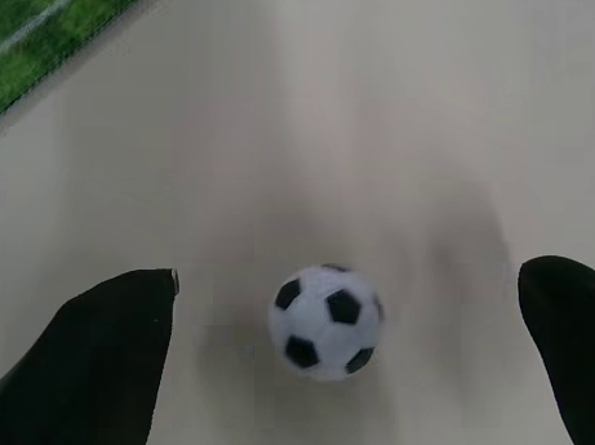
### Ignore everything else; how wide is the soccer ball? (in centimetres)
2.3 cm or so.

